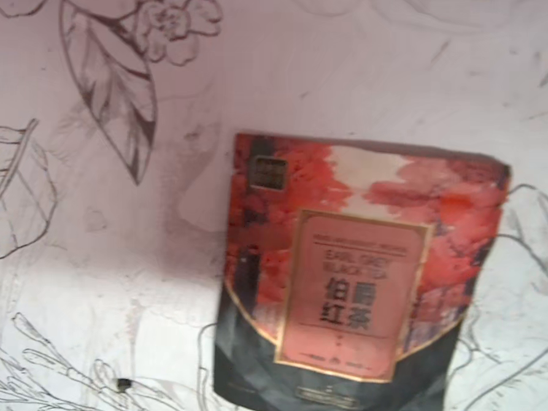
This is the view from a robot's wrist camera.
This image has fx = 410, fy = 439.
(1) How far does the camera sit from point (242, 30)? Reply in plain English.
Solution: The distance between the lens and point (242, 30) is 4.5 inches.
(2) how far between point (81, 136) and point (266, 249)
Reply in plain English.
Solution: The distance of point (81, 136) from point (266, 249) is about 2.6 inches.
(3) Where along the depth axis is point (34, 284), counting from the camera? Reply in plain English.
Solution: In camera coordinates, point (34, 284) has a depth of 5.3 inches.
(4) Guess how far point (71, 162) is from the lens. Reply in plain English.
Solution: Relative to the camera, point (71, 162) sits at a depth of 4.9 inches.
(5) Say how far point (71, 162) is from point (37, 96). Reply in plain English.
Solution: A straight line from point (71, 162) to point (37, 96) would be 0.8 inches long.
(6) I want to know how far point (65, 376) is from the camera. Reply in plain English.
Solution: In camera coordinates, point (65, 376) has a depth of 5.8 inches.
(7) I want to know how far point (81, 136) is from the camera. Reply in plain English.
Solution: As far as I can tell, point (81, 136) is 4.8 inches from the camera.
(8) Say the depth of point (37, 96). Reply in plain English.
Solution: In this image, the depth of point (37, 96) is roughly 4.6 inches.
